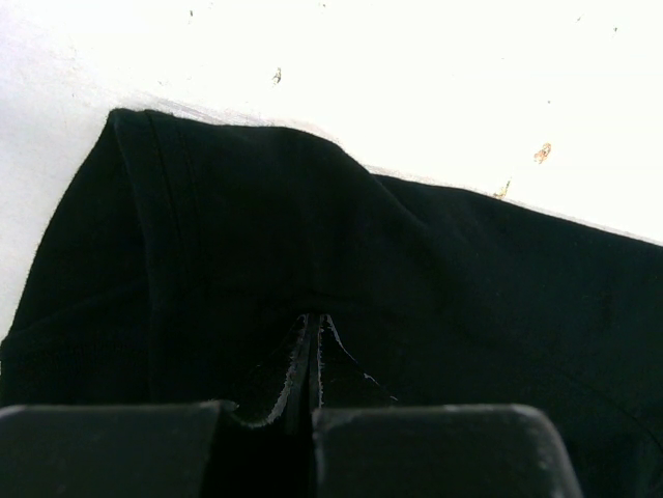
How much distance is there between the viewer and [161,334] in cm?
13.0

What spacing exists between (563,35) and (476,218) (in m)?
0.078

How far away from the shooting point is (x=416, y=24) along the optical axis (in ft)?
0.467

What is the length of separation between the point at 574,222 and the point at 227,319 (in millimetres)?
139

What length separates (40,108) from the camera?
126 millimetres

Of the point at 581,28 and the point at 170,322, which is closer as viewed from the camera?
the point at 170,322

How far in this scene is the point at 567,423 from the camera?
161 mm

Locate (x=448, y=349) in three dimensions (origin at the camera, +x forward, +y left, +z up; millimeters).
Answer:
(150, -41, -36)

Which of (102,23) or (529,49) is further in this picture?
(529,49)

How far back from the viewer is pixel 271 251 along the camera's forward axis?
136 mm

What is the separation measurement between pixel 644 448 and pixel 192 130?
21.6 cm

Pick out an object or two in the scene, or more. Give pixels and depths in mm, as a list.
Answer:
- black cloth (312, 260): 138 mm

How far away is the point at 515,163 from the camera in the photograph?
0.157m

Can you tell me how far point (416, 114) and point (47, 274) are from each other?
0.446 ft

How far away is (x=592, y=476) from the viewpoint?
165 millimetres

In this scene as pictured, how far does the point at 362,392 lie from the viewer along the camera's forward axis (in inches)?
3.13

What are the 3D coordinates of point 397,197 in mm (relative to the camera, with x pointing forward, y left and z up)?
(144, -21, 19)
